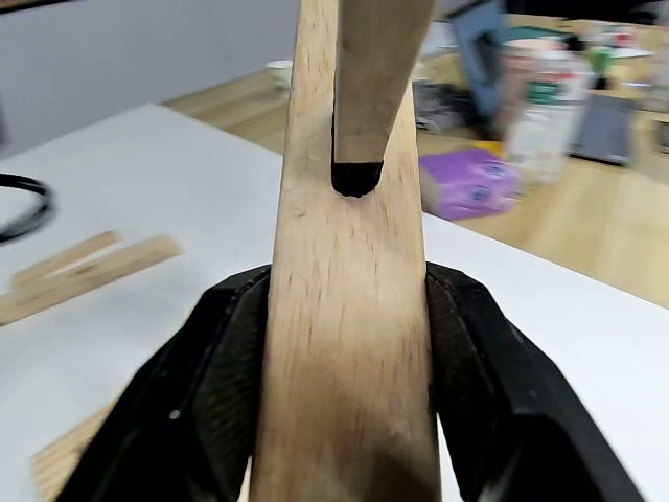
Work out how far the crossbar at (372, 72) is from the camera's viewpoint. The crossbar at (372, 72) sits about 5.8 cm away.
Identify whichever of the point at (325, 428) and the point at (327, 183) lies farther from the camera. The point at (327, 183) is farther.
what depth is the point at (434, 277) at That's 8.3 cm.
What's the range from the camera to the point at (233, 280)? I'd estimate 8.0 cm.
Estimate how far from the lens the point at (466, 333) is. Somewhere near 6.2 cm.
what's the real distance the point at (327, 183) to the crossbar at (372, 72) Estimated: 3.7 cm.
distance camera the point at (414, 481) Its depth is about 6.9 cm.
